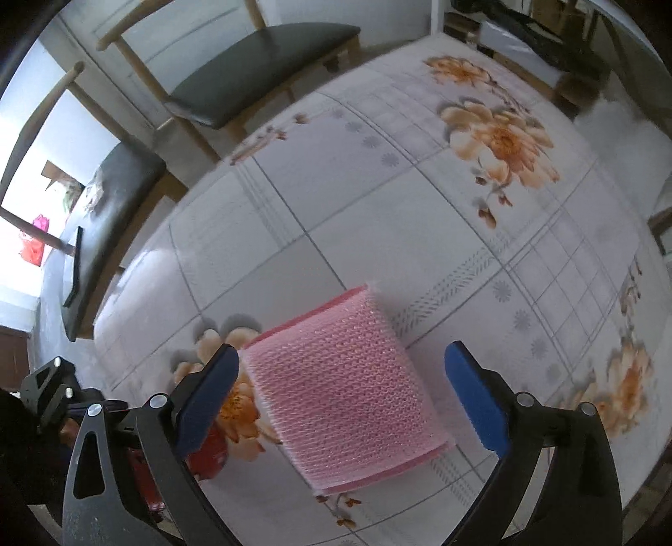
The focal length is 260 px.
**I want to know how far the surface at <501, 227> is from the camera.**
156 mm

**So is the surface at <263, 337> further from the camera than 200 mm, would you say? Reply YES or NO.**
NO

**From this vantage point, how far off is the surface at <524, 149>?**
169 mm

